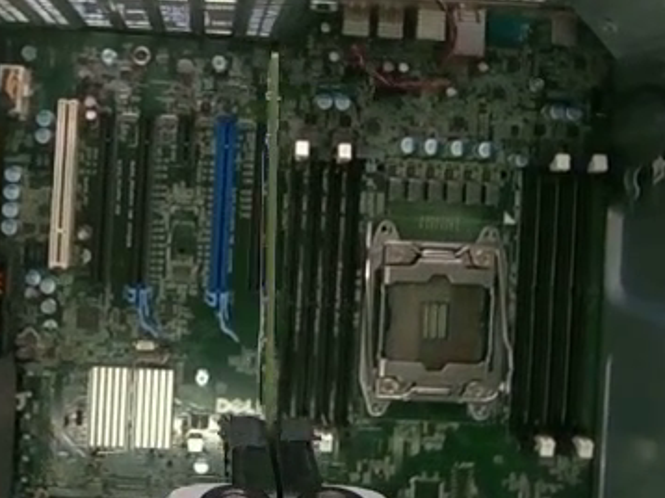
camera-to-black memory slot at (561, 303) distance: 391 mm
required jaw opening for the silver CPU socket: 78 mm
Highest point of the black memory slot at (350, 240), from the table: 26 mm
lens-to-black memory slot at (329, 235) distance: 387 mm
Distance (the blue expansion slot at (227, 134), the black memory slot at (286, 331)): 108 mm
